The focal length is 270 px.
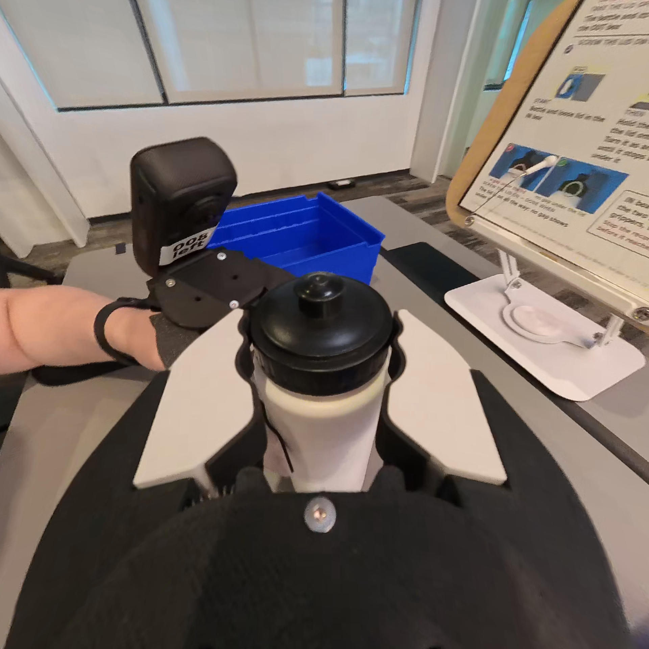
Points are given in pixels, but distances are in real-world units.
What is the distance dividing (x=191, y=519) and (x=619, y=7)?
472mm

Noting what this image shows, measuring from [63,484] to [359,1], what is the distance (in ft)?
11.386

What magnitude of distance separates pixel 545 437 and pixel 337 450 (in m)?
0.280

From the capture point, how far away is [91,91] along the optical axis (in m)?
1.906

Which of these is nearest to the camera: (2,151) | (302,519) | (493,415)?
(302,519)

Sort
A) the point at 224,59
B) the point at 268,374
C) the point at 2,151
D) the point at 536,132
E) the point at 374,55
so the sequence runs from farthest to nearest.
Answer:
1. the point at 374,55
2. the point at 224,59
3. the point at 2,151
4. the point at 536,132
5. the point at 268,374

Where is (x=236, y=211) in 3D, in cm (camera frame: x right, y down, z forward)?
(-15.4, -19.9, 47.8)

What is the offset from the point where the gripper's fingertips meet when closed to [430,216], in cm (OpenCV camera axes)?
(95.5, -96.2, 229.6)

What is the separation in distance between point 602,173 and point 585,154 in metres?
0.026

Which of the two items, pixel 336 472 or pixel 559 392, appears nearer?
pixel 336 472

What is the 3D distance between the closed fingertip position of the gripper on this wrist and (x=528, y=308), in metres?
0.415

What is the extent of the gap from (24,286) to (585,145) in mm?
2581

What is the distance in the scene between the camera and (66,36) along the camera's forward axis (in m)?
1.724

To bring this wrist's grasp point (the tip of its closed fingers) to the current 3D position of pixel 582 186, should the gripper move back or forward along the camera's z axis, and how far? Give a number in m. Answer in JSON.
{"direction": "forward", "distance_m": 0.121}

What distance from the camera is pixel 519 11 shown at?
2.802 m

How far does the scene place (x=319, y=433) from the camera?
12.8cm

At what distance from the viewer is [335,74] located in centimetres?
246.6

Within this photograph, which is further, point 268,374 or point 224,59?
point 224,59

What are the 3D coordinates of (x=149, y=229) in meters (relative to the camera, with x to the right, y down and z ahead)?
(-0.090, -0.049, 0.140)

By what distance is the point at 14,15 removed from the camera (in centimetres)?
160.2

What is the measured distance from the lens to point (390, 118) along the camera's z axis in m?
2.837

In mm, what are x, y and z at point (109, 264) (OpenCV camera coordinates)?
(-431, -121, 544)

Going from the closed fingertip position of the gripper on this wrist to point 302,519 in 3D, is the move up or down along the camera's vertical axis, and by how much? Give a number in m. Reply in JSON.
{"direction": "down", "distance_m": 0.042}

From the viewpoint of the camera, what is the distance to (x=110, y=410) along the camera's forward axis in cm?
31.8

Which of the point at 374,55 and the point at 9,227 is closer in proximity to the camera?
the point at 9,227

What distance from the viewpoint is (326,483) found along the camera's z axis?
0.168 meters

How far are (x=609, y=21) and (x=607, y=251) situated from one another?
0.688 ft
